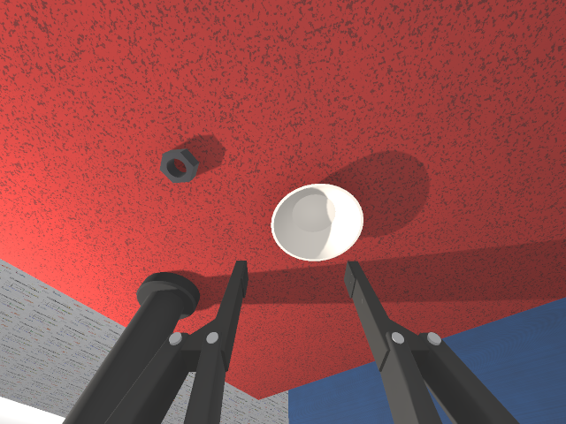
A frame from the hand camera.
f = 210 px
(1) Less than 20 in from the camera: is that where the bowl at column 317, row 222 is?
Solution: yes
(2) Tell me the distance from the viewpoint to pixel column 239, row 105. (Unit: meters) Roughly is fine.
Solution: about 0.21 m
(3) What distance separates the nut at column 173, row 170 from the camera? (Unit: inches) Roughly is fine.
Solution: about 9 in
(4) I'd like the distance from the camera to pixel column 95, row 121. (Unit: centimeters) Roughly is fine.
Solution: about 22 cm
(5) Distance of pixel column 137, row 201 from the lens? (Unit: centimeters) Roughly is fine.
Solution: about 26 cm
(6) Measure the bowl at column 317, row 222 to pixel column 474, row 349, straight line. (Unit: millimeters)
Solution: about 506 mm
